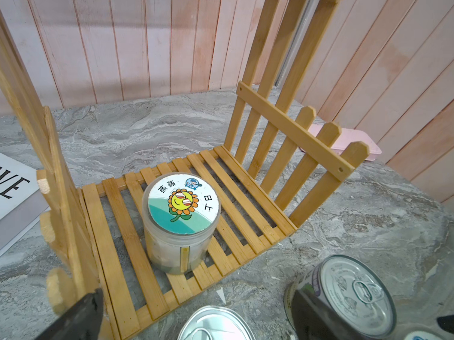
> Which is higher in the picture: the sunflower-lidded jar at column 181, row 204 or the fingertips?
the sunflower-lidded jar at column 181, row 204
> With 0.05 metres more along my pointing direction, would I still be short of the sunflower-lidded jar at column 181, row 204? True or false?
true
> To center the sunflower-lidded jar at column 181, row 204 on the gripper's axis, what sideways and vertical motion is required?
left: 0.016 metres and down: 0.022 metres
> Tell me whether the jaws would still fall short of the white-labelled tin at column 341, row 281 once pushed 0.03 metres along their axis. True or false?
true
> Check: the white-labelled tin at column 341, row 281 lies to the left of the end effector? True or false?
false
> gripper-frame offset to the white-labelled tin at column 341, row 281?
right: 0.149 metres, down: 0.090 metres and forward: 0.081 metres
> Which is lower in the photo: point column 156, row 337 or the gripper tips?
point column 156, row 337
